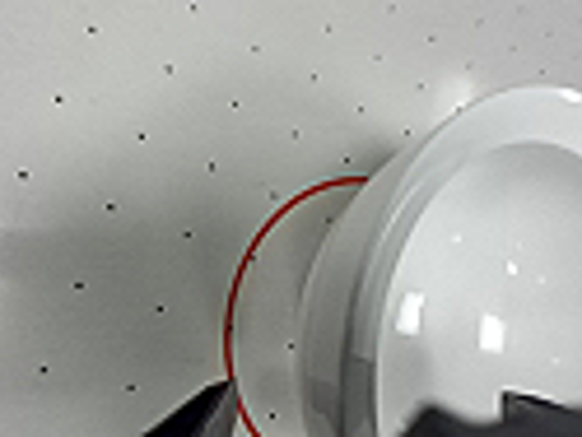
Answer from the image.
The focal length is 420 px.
Find the depth of the white bowl at pixel [509, 267]. No need to be exact. Use a full sentence.
The distance between the camera and the white bowl at pixel [509, 267] comes out to 0.16 m.

Checking: how far is the surface at [188, 160] from my camera right now? No need to be exact. Use a full sentence.
The distance from the camera to the surface at [188, 160] is 0.15 m.

From the white bowl at pixel [509, 267], how far is the surface at [39, 216]? No need to be exact. Use a full sentence.
Taking depth into account, the white bowl at pixel [509, 267] and the surface at [39, 216] are 0.17 m apart.

How far off is the surface at [188, 160] from the surface at [351, 146]? No need to be exact. Use a full sentence.
The Euclidean distance from the surface at [351, 146] to the surface at [188, 160] measures 0.07 m.

What's the depth of the surface at [435, 104] in this frame? No need to be exact. Use a full sentence.
From where the picture was taken, the surface at [435, 104] is about 0.20 m away.

Of the two, the surface at [351, 146] and the surface at [360, 364], which one is farther back? Use a full sentence.
Of the surface at [351, 146] and the surface at [360, 364], the more remote from the camera is the surface at [351, 146].

i need the depth for the surface at [39, 216]
No need to be exact. Use a full sentence.
The z-distance from the camera to the surface at [39, 216] is 0.13 m.

In terms of distance from the camera, does the surface at [304, 216] exceed the surface at [519, 53]? (Y/N)
N

